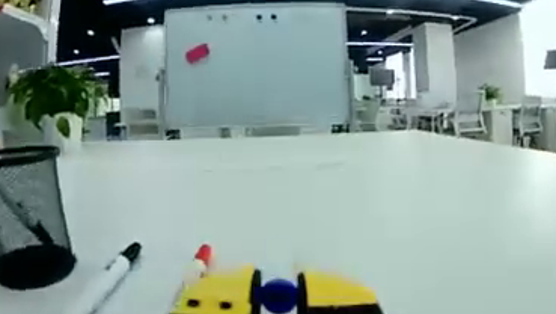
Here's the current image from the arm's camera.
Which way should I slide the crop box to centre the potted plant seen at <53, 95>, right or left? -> left
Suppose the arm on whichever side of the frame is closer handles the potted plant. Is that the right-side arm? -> no
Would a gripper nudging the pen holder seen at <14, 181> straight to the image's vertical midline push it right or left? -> right
